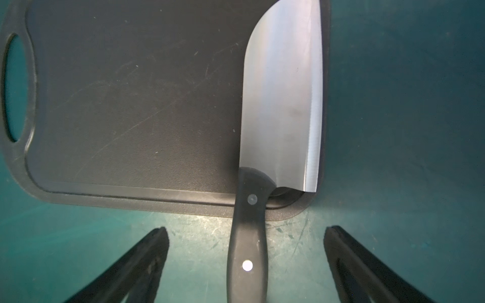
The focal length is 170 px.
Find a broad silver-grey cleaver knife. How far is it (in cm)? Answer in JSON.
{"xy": [283, 68], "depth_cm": 14.9}
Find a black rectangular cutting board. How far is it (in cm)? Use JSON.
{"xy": [130, 138], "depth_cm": 16.3}
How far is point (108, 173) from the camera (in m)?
0.165
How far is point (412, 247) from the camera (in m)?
0.144
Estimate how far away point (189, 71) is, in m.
0.158
